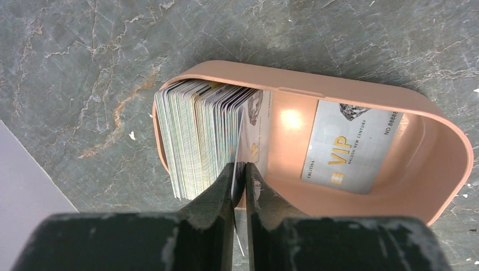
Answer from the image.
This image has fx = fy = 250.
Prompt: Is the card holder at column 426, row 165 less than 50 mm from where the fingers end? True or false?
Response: false

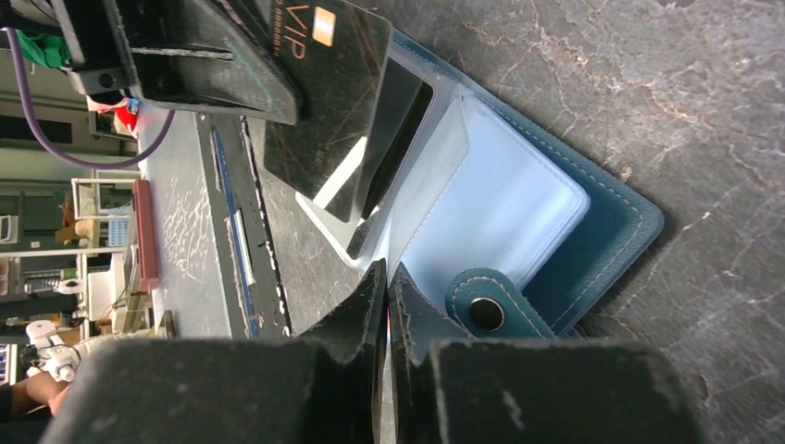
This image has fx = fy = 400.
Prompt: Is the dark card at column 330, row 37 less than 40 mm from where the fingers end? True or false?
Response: false

